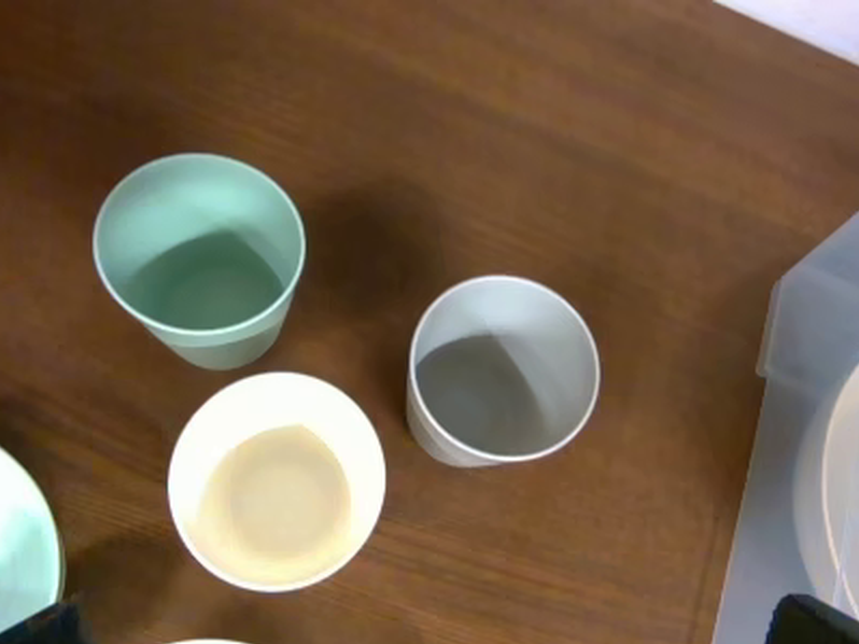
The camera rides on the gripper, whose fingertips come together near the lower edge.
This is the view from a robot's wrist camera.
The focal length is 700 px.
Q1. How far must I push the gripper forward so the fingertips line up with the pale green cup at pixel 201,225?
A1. ~24.3 cm.

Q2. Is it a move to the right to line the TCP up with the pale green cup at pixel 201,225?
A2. No.

